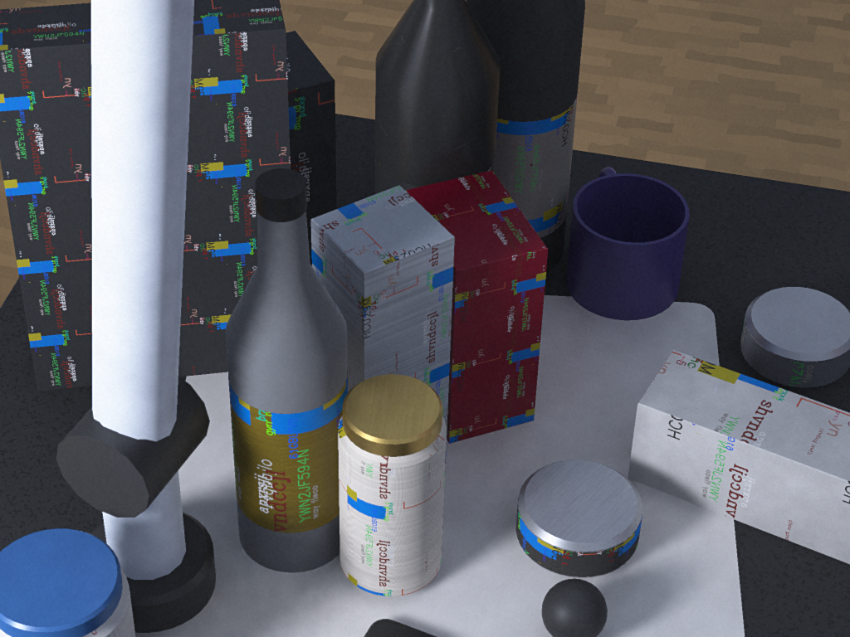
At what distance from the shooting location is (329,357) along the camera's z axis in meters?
1.153

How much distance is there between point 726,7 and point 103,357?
2.626m

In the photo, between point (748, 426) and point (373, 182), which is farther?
point (373, 182)

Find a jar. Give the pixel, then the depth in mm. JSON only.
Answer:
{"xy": [391, 484], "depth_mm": 1174}

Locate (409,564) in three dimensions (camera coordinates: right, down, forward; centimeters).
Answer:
(-1.0, 16.1, 122.7)

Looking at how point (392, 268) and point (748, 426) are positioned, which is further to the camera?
point (748, 426)

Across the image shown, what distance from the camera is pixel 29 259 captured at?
131.1 centimetres

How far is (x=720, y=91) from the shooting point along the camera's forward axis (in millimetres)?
3317

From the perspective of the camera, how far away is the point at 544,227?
1.476 m

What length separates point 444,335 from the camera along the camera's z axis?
1.260 m

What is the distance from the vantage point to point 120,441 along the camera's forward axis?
1.120 metres

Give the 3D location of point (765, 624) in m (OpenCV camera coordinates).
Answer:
(0.226, 0.203, 1.241)

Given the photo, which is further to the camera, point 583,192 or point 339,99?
point 339,99

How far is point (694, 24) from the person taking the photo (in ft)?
11.418

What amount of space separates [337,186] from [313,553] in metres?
0.429

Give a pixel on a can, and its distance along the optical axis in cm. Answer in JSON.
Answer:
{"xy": [797, 337], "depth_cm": 140.5}

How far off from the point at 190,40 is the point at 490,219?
39.0 centimetres

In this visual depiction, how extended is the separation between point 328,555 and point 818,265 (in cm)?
50.6

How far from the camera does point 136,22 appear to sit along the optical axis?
0.916 meters
